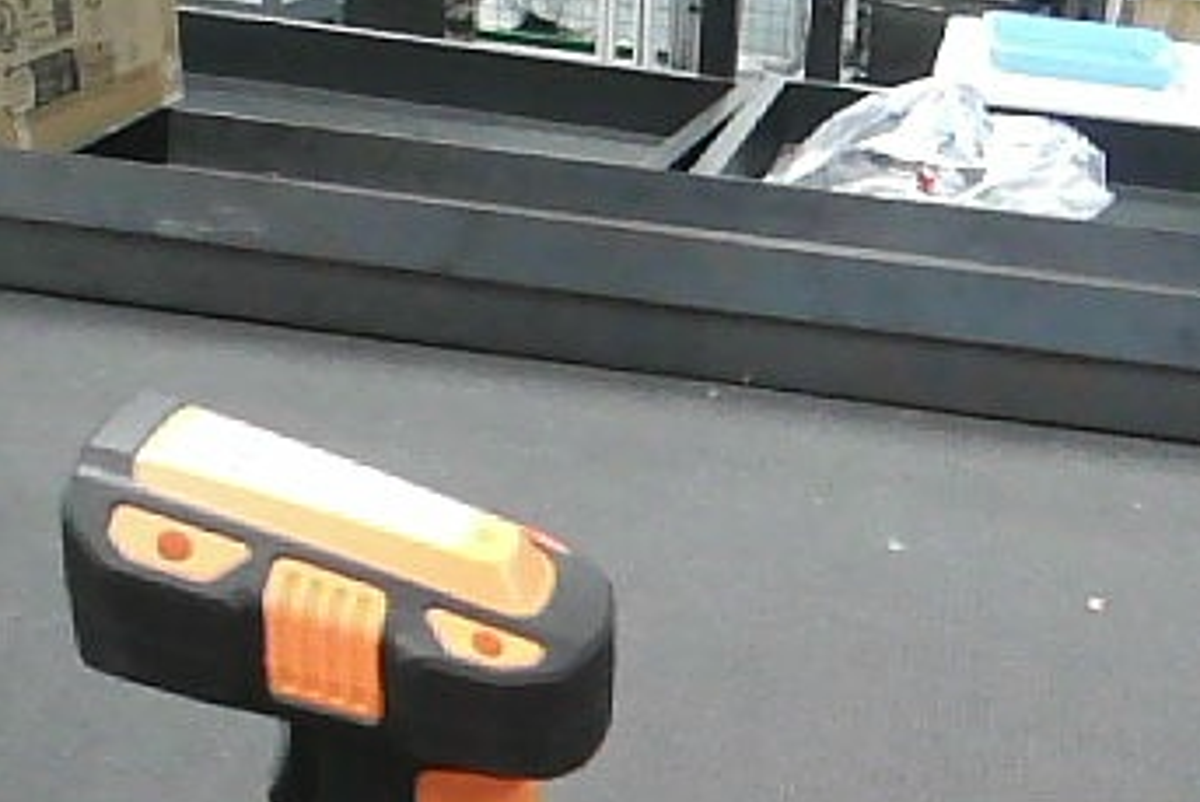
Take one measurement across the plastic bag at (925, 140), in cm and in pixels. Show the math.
Actual span ≈ 27.5 cm
Edge pixels: (819, 128), (1104, 161)
Apparent span = √((1104 − 819)² + (161 − 128)²) = 287 px
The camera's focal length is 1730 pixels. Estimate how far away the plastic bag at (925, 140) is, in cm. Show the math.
Depth = focal length × actual span / apparent span = 1730 × 27.5 / 287 = 165.8 cm
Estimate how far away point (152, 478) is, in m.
0.321
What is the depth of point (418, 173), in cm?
112.4
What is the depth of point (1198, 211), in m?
1.741
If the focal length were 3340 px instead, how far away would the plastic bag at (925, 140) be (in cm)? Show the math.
Depth = focal length × actual span / apparent span = 3340 × 27.5 / 287 = 320.0 cm
